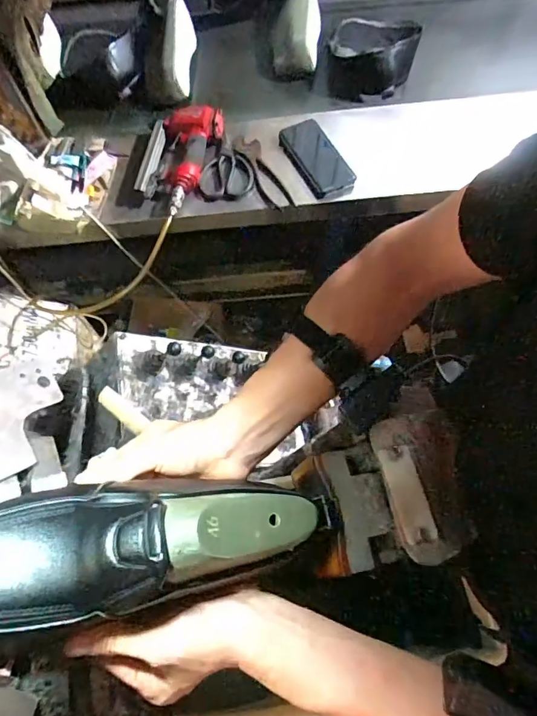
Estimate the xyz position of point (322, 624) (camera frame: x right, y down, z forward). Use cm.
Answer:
(4.2, 20.8, 35.9)

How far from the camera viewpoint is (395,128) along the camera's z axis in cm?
90.9

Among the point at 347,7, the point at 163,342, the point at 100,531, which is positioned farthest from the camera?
the point at 347,7

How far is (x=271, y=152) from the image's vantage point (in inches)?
35.57

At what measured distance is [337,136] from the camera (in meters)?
0.92

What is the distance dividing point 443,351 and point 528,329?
70 mm

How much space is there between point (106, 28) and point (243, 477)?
1194 millimetres

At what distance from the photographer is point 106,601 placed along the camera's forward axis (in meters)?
0.30

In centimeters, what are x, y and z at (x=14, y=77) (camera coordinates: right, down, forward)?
(-44.8, -49.7, 81.7)

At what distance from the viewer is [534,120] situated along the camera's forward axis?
0.87m

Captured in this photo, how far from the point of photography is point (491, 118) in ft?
2.88

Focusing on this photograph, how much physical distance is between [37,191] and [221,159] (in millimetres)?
348

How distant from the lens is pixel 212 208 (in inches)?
34.72

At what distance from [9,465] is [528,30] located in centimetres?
126.1

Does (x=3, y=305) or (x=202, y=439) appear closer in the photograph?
(x=202, y=439)

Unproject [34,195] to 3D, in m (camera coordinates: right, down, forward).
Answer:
(-0.417, -0.291, 0.825)

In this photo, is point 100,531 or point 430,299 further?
point 430,299

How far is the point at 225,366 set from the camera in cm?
83.1

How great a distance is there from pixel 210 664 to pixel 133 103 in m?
1.07

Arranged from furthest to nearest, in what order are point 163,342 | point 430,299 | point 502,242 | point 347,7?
point 347,7
point 163,342
point 430,299
point 502,242

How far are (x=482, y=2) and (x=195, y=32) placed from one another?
0.64m

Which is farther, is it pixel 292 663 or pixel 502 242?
pixel 502 242

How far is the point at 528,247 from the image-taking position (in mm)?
364
